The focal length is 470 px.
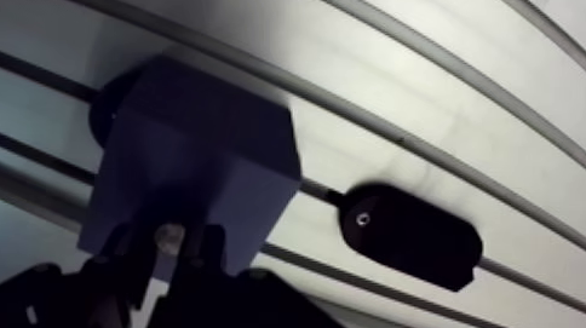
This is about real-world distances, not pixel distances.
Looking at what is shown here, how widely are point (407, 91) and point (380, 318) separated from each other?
0.560 ft

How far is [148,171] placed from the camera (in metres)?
0.172

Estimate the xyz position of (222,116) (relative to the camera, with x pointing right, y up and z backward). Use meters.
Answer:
(-0.030, 0.020, -0.193)

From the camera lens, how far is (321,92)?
24.3 centimetres

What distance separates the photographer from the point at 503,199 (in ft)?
0.927

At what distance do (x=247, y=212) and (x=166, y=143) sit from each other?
0.042 metres

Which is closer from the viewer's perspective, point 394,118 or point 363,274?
point 394,118

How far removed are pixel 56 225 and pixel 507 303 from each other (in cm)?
32.7

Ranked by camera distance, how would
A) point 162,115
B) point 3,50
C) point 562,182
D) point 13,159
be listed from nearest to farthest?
point 162,115, point 3,50, point 13,159, point 562,182

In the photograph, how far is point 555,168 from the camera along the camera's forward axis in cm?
26.8

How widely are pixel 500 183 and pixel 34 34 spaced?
28.3 centimetres

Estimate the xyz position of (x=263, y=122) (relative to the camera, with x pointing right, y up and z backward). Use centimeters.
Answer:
(-1.3, 1.8, -20.8)

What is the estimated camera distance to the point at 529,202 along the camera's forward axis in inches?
11.32

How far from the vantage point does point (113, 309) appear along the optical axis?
0.122 meters

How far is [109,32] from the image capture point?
0.214 meters

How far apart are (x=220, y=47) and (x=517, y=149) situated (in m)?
0.183

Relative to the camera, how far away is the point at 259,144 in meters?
0.188

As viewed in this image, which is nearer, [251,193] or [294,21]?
[251,193]

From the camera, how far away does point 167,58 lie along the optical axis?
0.219 m

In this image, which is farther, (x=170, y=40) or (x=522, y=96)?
(x=522, y=96)

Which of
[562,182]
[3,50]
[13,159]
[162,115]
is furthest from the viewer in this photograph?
[562,182]

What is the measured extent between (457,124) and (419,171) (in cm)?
3.5

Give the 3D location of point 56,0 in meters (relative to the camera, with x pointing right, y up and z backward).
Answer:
(-0.118, 0.085, -0.203)
